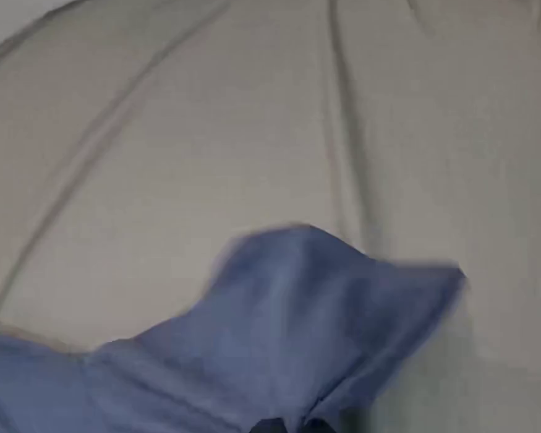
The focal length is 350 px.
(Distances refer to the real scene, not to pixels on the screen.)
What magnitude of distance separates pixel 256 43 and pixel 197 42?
0.11 m

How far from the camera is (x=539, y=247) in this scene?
211mm

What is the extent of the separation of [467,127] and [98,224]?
35.8 centimetres

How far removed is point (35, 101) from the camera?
56.5cm

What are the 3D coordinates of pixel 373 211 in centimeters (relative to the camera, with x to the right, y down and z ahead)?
(7.7, -0.5, 25.7)

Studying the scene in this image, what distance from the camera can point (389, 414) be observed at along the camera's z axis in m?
0.17

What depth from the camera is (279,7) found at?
54.5cm

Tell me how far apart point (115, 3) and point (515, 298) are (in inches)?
46.42

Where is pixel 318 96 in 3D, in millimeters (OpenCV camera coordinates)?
(48, -127, 356)

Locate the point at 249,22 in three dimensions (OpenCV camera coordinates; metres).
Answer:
(-0.036, -0.314, 0.520)

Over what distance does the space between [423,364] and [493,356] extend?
0.05 metres

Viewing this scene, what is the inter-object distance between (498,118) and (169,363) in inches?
14.17

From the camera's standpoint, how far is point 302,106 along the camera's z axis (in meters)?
0.35

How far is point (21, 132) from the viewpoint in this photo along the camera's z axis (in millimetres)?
496

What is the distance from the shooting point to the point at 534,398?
0.503 ft

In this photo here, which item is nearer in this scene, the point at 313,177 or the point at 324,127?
the point at 313,177

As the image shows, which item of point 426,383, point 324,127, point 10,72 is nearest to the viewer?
point 426,383

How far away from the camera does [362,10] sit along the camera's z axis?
19.37 inches

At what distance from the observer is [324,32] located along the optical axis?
45.2 cm

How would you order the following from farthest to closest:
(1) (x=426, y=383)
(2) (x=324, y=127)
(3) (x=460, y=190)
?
(2) (x=324, y=127) → (3) (x=460, y=190) → (1) (x=426, y=383)

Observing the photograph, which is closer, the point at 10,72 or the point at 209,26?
the point at 209,26

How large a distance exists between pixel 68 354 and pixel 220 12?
1.971 feet

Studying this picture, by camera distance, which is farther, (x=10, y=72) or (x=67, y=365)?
(x=10, y=72)
